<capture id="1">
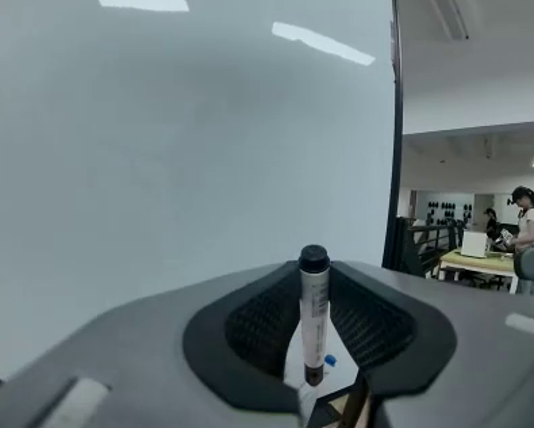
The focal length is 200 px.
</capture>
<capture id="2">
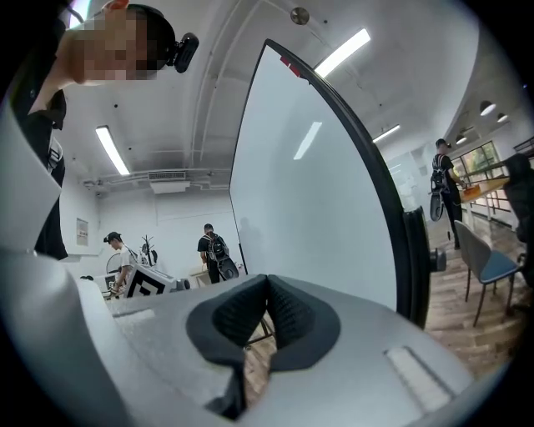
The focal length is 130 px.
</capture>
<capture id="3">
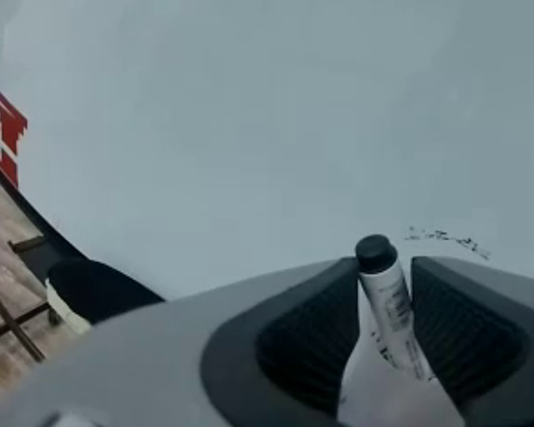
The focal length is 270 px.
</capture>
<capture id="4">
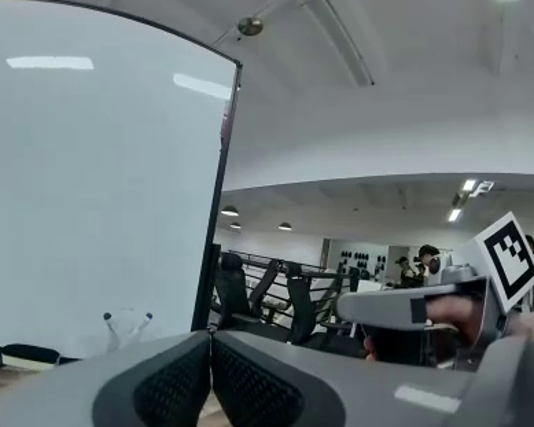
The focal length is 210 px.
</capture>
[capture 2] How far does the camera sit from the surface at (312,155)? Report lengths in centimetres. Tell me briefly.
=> 20.3 centimeters from the camera.
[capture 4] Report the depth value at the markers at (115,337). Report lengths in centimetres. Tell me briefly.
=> 28.8 centimeters.
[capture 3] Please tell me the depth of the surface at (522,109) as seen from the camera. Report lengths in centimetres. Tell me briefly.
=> Maybe 8.8 centimeters.
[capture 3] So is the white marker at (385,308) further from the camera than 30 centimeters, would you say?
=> No.
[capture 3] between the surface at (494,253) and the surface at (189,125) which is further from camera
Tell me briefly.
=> The surface at (189,125).
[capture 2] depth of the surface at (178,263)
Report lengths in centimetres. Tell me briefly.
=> 273.8 centimeters from the camera.
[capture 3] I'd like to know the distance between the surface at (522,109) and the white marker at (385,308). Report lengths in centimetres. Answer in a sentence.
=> It comes to 11.8 centimeters.
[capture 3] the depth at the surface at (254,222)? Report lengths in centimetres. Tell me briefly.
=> 17.5 centimeters or so.
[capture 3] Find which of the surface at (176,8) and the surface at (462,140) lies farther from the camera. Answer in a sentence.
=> The surface at (176,8) is further away.
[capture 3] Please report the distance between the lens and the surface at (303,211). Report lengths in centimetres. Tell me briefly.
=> Estimated at 15.9 centimeters.
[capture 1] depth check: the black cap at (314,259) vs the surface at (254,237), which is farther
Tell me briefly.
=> The surface at (254,237), I'd say.
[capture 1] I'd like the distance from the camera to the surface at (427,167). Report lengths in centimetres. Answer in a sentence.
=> It's roughly 379.1 centimeters from the lens.
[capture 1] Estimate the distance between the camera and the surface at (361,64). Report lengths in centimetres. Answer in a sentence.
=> That's 23.9 centimeters.
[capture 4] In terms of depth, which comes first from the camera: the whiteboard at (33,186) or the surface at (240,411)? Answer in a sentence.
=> The surface at (240,411) is closer to the camera.
